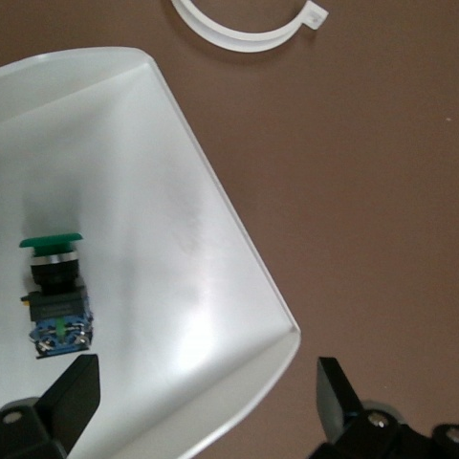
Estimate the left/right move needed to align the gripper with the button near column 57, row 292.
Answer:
Should be 11 centimetres left.
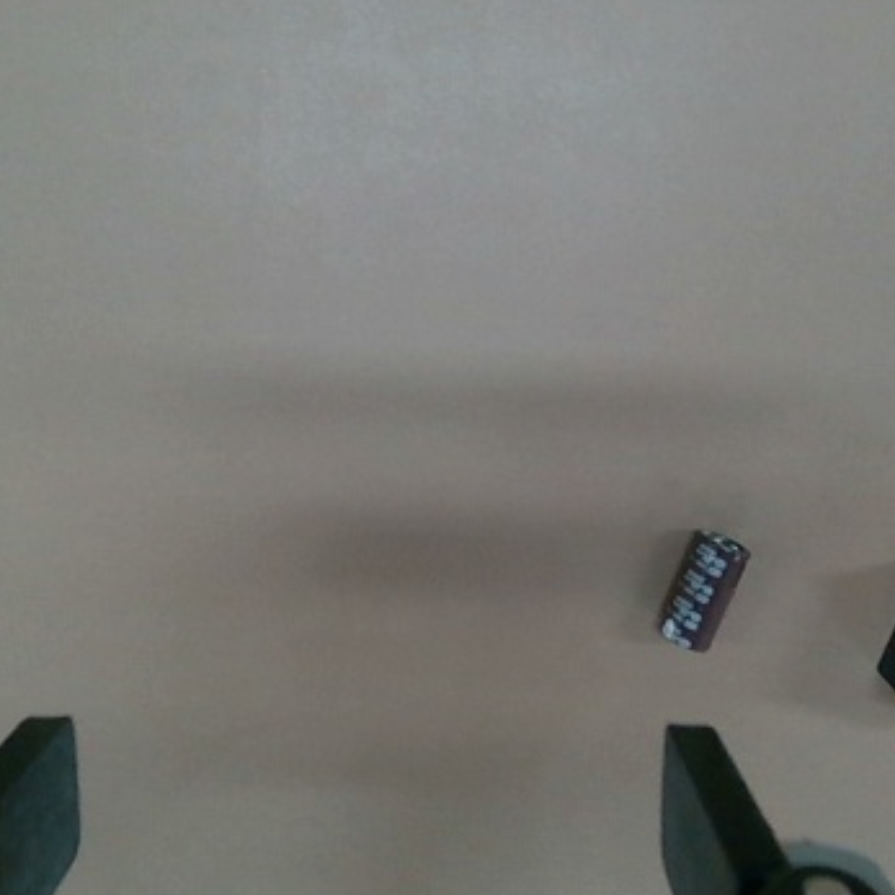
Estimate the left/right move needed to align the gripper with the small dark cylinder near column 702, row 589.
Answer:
Should be 15 centimetres right.
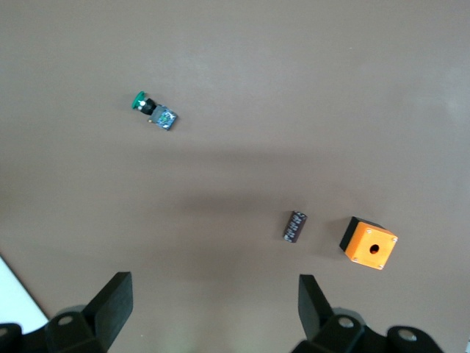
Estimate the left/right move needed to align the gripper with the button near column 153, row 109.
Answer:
Should be 14 centimetres left.
